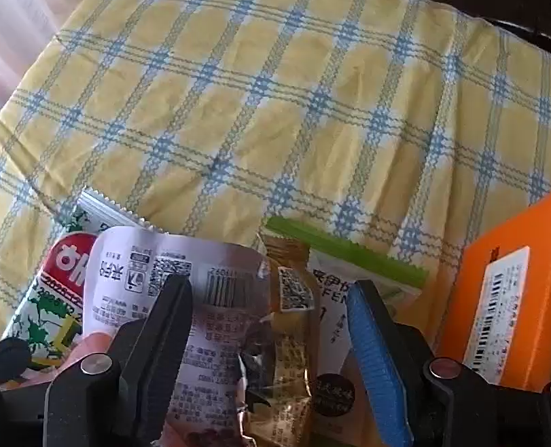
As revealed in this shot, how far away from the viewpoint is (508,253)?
0.115 meters

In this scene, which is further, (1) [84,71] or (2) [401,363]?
(1) [84,71]

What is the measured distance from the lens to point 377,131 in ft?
0.567

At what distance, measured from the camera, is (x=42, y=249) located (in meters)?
0.164

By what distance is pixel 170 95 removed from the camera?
18.4 centimetres

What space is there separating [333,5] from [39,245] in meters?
0.185

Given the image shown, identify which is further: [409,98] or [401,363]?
[409,98]

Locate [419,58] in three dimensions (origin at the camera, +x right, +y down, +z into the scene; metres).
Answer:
(0.070, -0.078, 0.180)

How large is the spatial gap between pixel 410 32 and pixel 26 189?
20.2cm

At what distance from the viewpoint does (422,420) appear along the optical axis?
69mm

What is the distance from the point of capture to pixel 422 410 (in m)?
0.072

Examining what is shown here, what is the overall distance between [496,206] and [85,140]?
0.190 m

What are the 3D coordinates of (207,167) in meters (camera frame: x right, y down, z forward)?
(-0.028, -0.023, 0.172)

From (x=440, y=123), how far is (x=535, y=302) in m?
0.107

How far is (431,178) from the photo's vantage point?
167 millimetres

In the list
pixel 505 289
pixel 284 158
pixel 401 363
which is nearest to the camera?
pixel 401 363

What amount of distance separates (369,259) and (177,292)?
7.1 centimetres

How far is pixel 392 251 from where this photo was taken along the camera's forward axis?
0.522 feet

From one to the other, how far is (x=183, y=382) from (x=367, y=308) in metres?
0.061

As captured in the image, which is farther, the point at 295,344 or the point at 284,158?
the point at 284,158

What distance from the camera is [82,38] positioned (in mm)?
198

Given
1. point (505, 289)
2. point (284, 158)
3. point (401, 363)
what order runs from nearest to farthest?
point (401, 363)
point (505, 289)
point (284, 158)

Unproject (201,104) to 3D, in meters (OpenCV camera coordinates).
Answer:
(-0.034, -0.054, 0.181)
